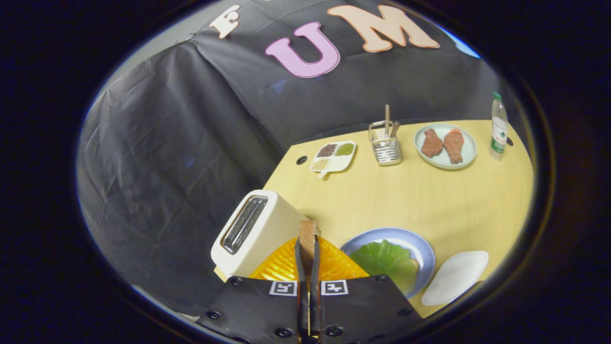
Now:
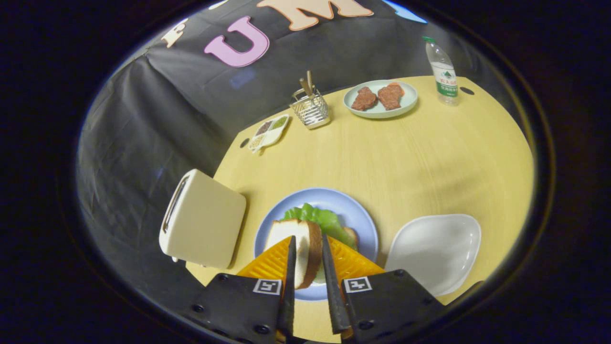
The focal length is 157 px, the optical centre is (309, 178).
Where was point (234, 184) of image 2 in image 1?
[294, 203]
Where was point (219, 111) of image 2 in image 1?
[275, 120]
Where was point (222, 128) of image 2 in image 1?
[275, 138]
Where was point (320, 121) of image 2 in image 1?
[392, 160]
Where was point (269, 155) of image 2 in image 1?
[336, 183]
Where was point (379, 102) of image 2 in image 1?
[444, 150]
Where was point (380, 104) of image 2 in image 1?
[444, 152]
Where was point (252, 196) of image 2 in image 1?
[318, 220]
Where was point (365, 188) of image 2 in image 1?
[428, 232]
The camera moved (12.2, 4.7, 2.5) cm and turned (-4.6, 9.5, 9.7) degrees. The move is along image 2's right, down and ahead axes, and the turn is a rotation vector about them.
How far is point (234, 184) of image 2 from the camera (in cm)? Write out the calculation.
Match in image 1: (294, 203)
Lens distortion: too large to triangulate
Estimated depth ~ 46.3 cm
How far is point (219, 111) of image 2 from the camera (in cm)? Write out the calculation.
Match in image 1: (275, 120)
Lens distortion: too large to triangulate
Estimated depth ~ 68.7 cm
